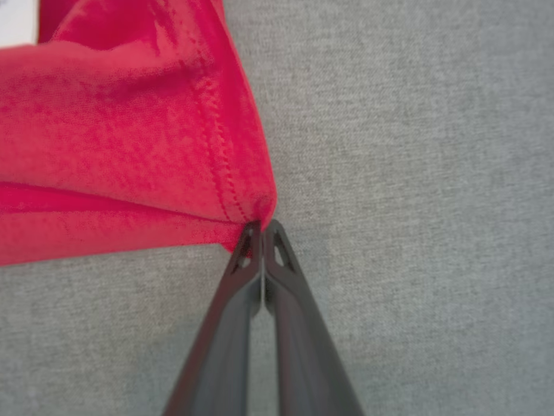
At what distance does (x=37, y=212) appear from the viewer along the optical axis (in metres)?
0.09

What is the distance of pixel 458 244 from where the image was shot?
119 millimetres

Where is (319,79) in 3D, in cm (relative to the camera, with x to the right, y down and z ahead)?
(1.6, -4.8, 11.0)

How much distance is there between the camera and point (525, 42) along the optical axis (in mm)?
124

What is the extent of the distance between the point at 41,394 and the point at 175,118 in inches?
4.41

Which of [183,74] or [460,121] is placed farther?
[460,121]

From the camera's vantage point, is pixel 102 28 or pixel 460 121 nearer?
pixel 102 28

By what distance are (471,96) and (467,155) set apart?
0.02 m

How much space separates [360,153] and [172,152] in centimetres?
6.9

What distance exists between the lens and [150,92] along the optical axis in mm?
97

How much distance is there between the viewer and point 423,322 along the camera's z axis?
0.387 ft

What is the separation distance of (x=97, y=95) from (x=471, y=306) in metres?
0.16

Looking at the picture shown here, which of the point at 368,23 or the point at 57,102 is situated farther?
the point at 368,23

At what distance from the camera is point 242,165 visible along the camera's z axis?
10.2 cm

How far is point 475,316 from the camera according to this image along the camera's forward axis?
121 mm

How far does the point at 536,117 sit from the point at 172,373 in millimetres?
174

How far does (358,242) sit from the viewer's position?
113mm

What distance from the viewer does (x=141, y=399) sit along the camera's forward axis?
0.10m

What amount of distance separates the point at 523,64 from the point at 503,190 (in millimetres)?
53

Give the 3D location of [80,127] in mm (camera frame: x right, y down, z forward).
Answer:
(-67, -28, 94)

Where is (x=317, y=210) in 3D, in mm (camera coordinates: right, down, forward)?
(15, 1, 110)
